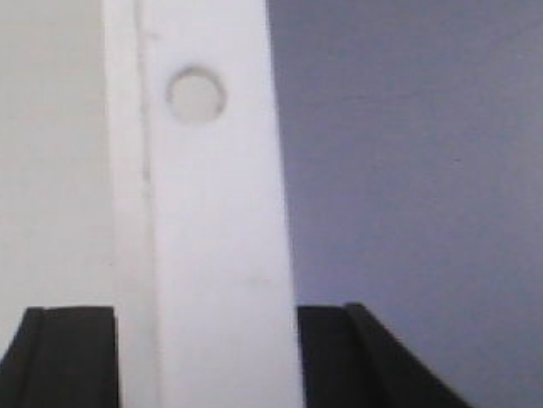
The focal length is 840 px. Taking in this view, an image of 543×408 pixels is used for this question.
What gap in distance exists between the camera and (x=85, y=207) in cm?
31.0

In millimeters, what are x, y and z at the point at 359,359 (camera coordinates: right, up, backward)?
(10, -17, -97)

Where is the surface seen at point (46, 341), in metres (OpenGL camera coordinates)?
(-0.026, -0.016, -0.096)

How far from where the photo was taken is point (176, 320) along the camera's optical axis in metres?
0.079

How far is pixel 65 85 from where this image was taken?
311 mm

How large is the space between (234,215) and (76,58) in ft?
0.820

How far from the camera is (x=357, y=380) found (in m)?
0.095

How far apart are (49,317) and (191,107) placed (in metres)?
0.036

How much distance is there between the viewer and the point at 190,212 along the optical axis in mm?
80

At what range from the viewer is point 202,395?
78 millimetres

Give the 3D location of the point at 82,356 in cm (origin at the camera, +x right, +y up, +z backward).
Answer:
(-2.1, -1.7, -9.3)

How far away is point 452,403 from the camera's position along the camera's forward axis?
8.8 centimetres

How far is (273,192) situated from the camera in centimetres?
8.2

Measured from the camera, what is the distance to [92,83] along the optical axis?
12.45 inches

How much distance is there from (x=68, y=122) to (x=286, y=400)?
24.8cm

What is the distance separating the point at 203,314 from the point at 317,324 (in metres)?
0.026
